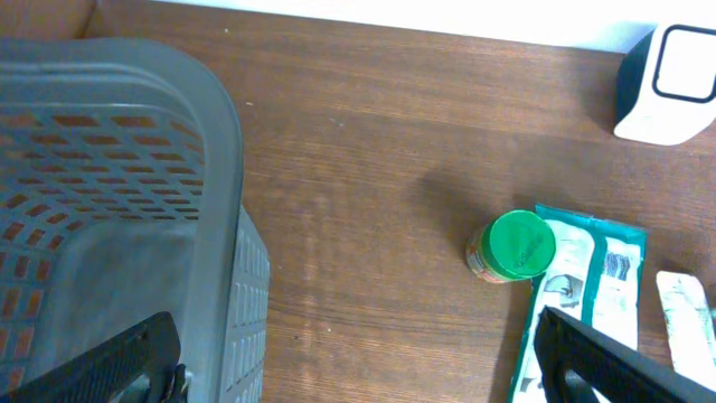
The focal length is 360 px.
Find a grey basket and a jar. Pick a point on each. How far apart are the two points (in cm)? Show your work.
Grey basket: pixel (130, 240), depth ≈ 41.4 cm
Jar: pixel (510, 251), depth ≈ 35.4 cm
Gap in the image plane ≈ 41.1 cm
Depth gap = 41.4 - 35.4 = 6.0 cm
Distance = sqrt(gap in the image plane^2 + depth gap^2) = sqrt(41.1^2 + 6.0^2) = 41.5 cm
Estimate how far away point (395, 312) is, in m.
0.41
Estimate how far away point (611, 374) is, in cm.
6.8
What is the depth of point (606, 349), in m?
0.07
